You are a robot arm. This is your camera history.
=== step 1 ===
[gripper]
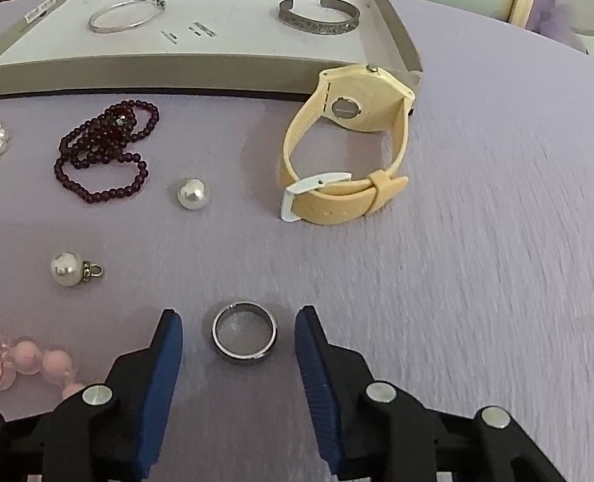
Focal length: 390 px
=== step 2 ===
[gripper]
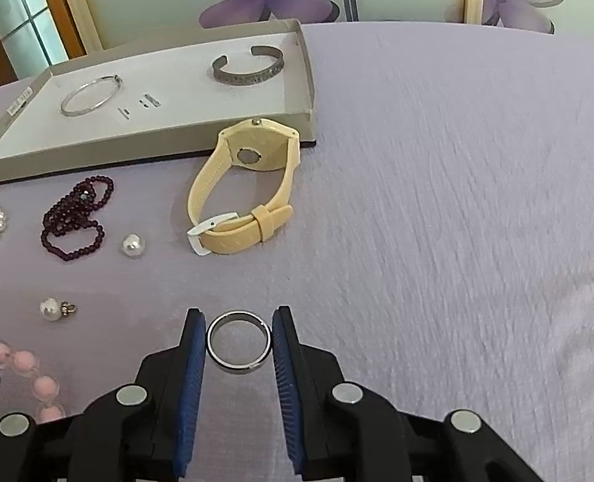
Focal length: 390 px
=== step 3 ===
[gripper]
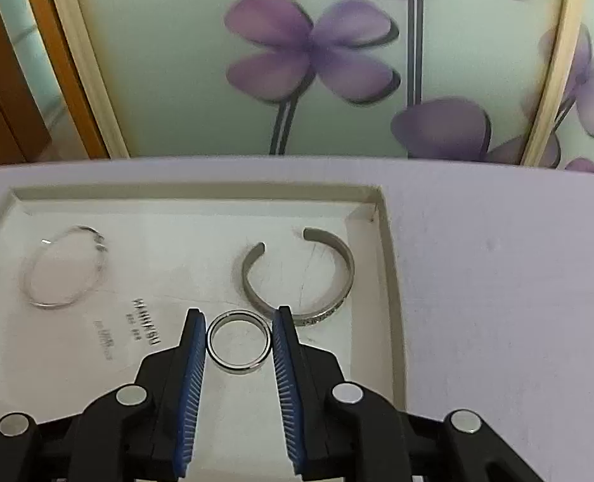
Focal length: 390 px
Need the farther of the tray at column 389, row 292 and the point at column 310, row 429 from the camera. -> the tray at column 389, row 292
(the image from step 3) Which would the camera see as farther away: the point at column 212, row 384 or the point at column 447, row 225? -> the point at column 447, row 225
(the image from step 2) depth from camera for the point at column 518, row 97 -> 29.3 centimeters
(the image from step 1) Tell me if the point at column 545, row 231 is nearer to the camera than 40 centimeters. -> yes
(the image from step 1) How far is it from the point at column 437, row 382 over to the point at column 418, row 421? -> 5.5 centimeters
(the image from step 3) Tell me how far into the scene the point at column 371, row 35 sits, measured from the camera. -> 53.5 centimeters
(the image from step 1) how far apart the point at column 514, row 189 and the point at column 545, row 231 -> 3.0 centimeters
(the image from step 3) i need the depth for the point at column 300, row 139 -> 69.5 centimeters
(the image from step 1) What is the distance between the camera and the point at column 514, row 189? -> 18.7 centimeters
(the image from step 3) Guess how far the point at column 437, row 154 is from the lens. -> 69.7 centimeters
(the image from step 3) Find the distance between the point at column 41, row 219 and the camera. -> 26.4 centimeters
